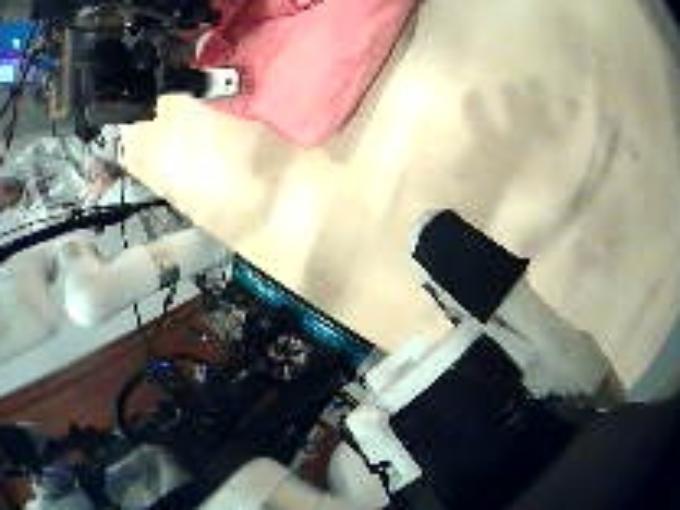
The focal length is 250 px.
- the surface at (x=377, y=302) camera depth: 0.324 meters
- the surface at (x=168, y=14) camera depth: 0.092 meters
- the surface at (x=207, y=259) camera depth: 0.438 meters
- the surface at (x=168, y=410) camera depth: 0.240 meters
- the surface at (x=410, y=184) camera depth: 0.253 meters
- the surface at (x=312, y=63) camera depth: 0.167 meters
